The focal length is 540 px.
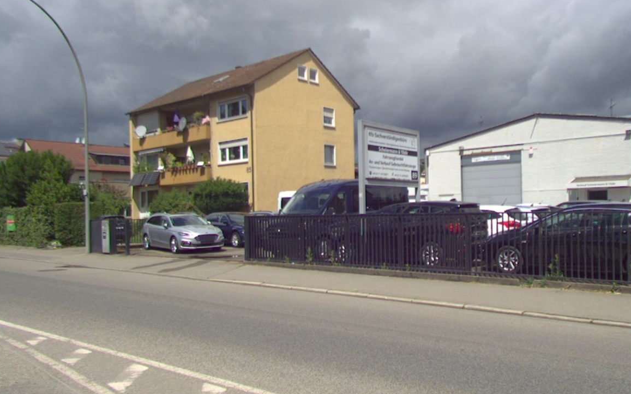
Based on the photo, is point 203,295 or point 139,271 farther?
point 139,271

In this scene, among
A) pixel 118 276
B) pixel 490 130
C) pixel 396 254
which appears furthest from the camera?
pixel 490 130

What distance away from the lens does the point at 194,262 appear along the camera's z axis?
17346mm

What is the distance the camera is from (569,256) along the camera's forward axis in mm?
9759

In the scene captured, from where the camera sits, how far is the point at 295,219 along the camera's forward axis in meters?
14.8

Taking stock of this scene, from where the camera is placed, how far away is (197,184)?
127ft

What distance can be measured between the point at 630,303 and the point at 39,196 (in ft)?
82.0

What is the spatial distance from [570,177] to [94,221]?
24795mm

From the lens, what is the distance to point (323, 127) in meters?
38.7

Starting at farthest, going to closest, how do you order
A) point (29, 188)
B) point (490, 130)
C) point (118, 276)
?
1. point (490, 130)
2. point (29, 188)
3. point (118, 276)

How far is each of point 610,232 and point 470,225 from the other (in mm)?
2658

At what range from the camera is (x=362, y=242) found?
1352 cm

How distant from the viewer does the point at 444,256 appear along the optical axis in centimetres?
1154

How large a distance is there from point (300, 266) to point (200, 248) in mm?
7238

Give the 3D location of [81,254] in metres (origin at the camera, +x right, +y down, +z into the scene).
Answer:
(-9.32, 2.25, 22.59)

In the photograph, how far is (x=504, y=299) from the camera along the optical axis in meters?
8.96

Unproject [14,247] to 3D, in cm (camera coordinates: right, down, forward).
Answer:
(-1479, 245, 2818)

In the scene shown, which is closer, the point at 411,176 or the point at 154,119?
the point at 411,176

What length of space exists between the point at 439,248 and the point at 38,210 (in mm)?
20235

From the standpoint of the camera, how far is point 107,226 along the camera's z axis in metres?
21.6

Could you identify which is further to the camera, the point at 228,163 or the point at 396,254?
the point at 228,163

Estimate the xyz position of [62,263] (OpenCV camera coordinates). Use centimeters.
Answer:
(-880, 228, 1982)

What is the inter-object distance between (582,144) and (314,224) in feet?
69.0
